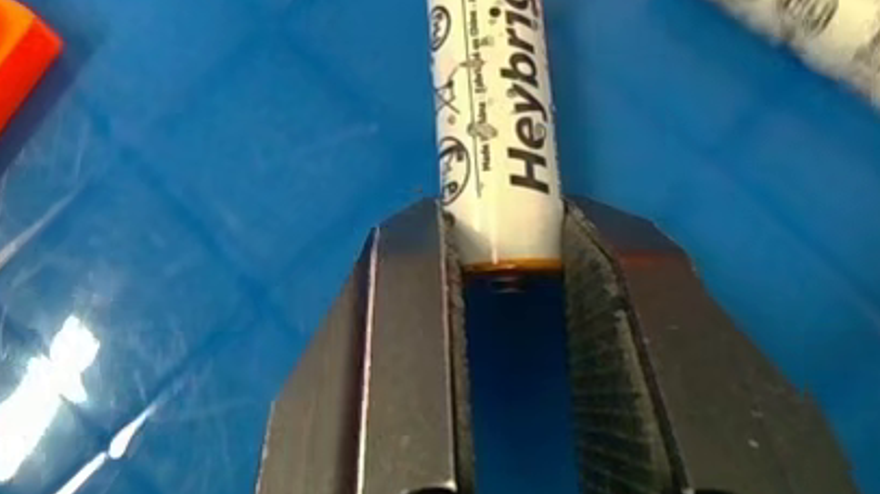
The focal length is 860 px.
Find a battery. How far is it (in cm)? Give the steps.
Location: (490, 81)
Endpoints: (434, 82), (546, 71)
Apparent size = sqrt((546 - 434)^2 + (82 - 71)^2) = 113 px
Physical size ≈ 1.4 cm
Distance = focal length * physical size / apparent size = 860 * 1.4 / 113 = 10.7 cm
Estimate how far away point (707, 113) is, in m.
0.115
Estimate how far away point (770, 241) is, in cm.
11.0
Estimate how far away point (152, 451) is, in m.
0.106
